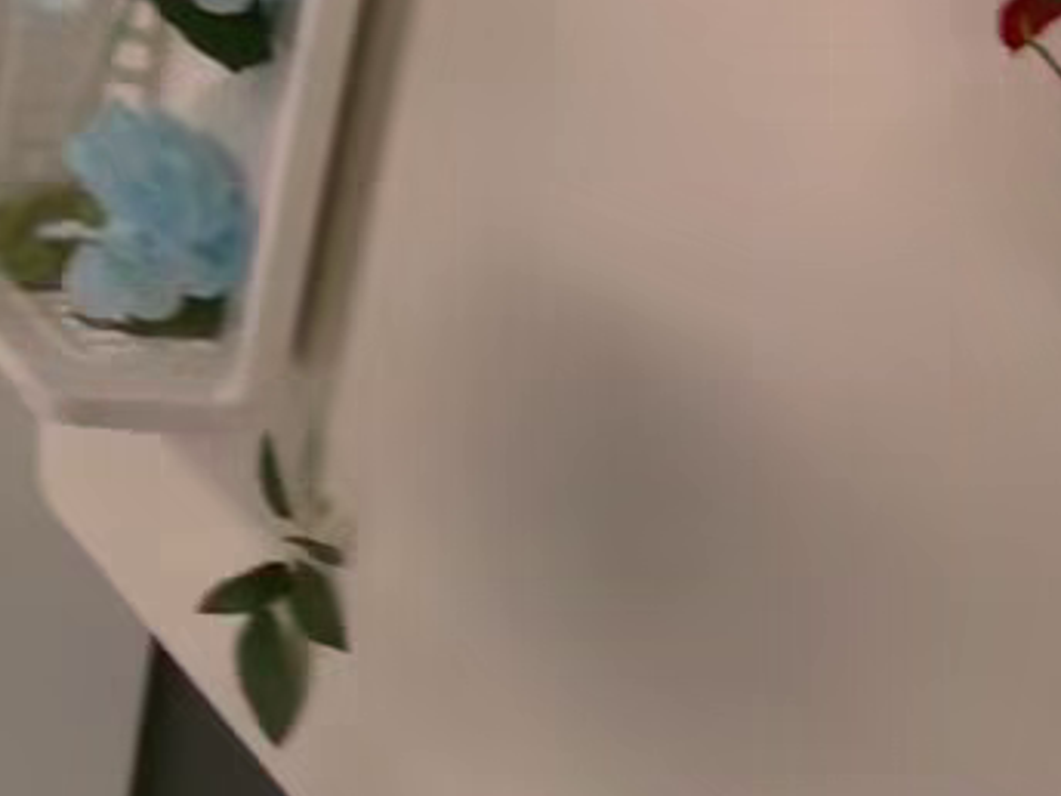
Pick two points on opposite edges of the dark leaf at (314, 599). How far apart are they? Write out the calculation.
True span ≈ 4.1 cm
Opposite edges: (308, 566), (324, 645)
Span in pixels = sqrt((324 - 308)^2 + (645 - 566)^2) = 81 px
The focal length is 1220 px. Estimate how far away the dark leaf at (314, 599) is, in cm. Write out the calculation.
Depth = focal length * true span / span in pixels = 1220 * 4.1 / 81 = 61.8 cm
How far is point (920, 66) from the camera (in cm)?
35.7
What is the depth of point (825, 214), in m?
0.381
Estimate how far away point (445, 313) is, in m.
0.534
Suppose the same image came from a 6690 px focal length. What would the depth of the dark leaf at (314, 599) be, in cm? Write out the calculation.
Depth = focal length * true span / span in pixels = 6690 * 4.1 / 81 = 338.6 cm
